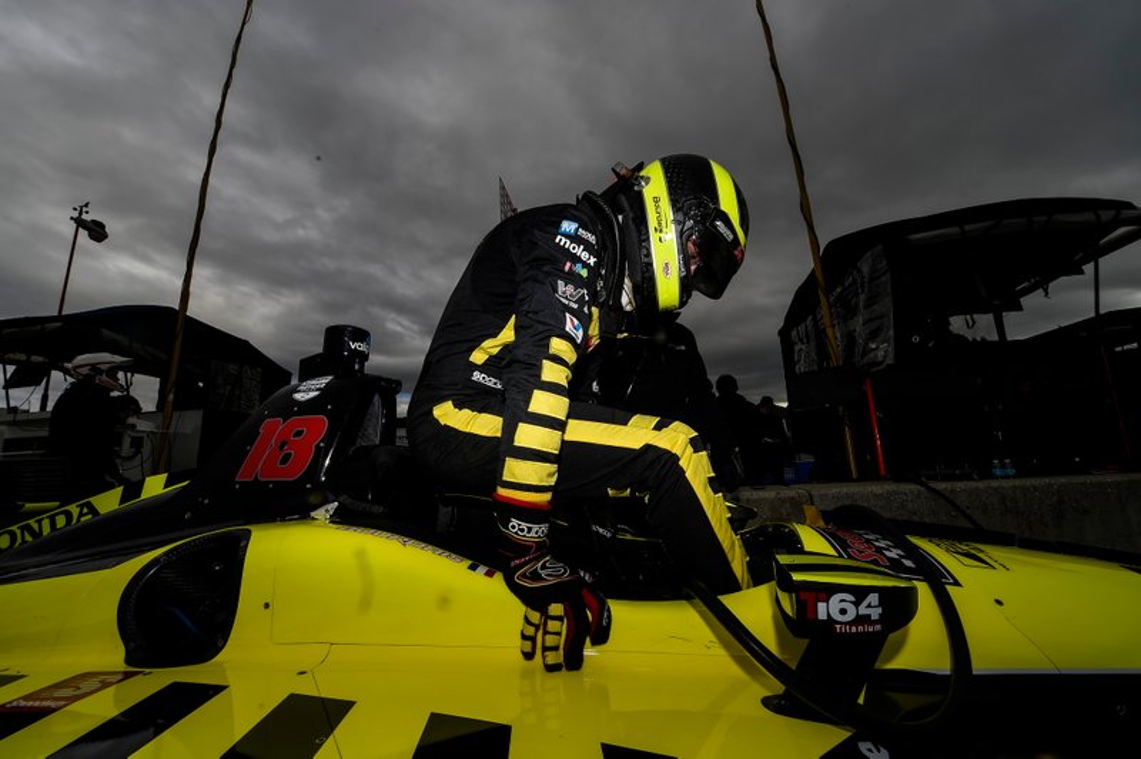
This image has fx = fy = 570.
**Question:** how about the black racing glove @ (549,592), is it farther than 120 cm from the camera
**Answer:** no

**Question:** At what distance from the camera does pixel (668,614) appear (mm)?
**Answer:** Close to 873 mm.

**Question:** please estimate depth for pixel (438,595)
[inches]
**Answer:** 34.9 in, roughly.

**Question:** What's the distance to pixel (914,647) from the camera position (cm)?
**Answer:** 82.3 cm, roughly.

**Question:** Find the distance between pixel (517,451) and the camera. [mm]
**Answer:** 851 mm from the camera.

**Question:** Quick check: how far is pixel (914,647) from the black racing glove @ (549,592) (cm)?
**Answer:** 53.0 cm or so.

